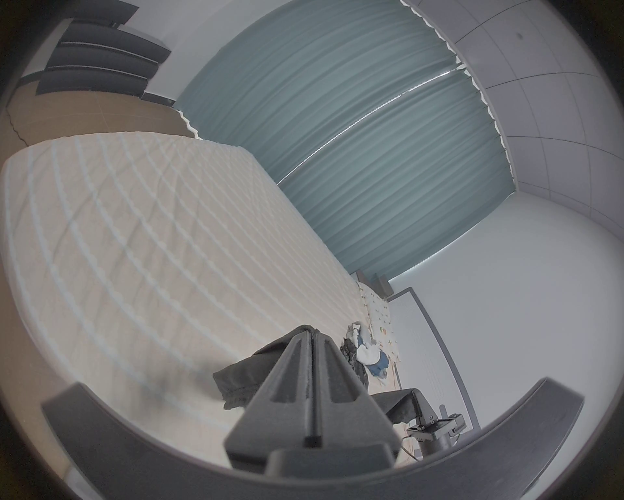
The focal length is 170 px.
depth of the point at 204,164 (cm) ... 60
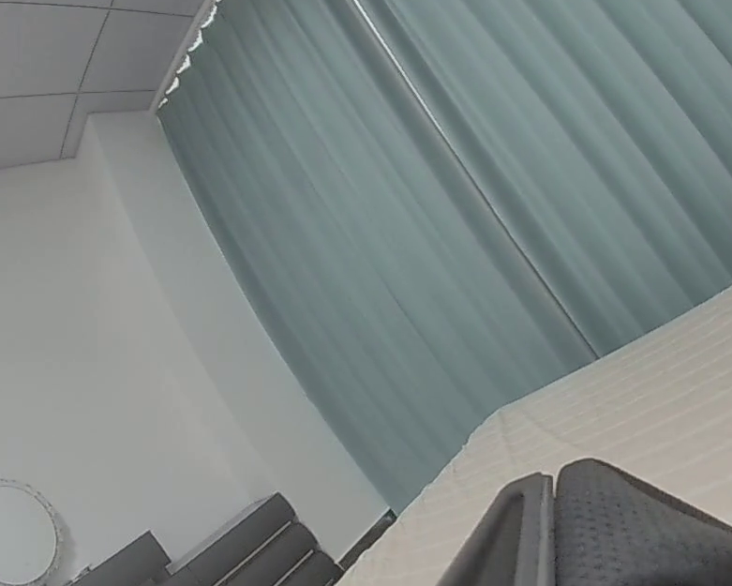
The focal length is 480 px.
depth of the point at 255,110 (cm) ... 252
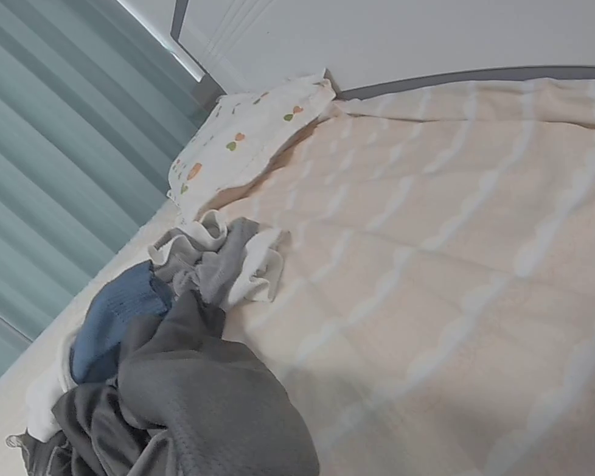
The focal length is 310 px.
depth of the point at 358,23 (cm) ... 43
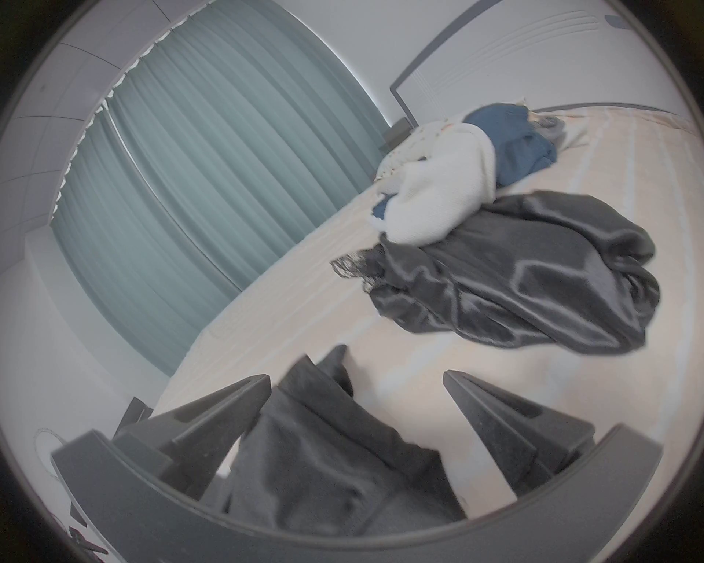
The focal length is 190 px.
depth of the point at 272,124 (cm) ... 102
